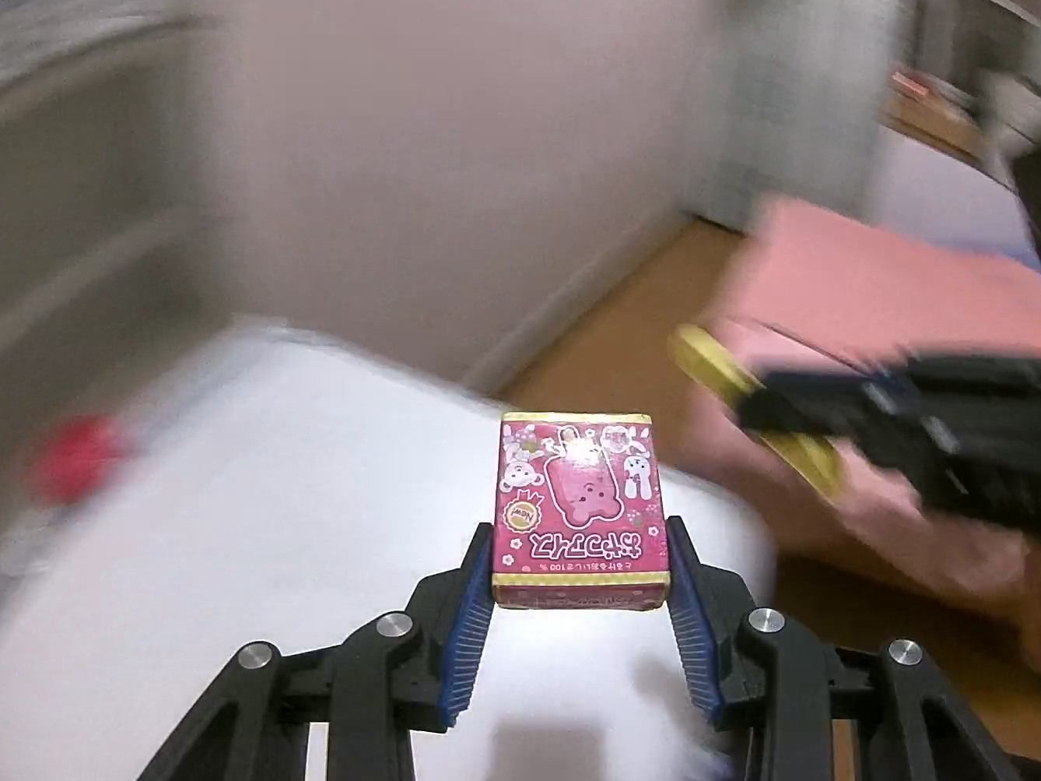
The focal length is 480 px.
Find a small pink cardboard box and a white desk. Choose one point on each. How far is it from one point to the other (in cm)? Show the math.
Small pink cardboard box: at (578, 509), depth ≈ 12.0 cm
White desk: at (261, 533), depth ≈ 23.2 cm
Difference across the image ≈ 18.9 cm
Depth difference = 23.2 − 12.0 = 11.2 cm
Straight-line distance = √(difference across the image² + depth difference²) = √(18.9² + 11.2²) = 22.0 cm
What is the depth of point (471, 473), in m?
0.286
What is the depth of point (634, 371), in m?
1.519
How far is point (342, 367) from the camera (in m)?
0.362
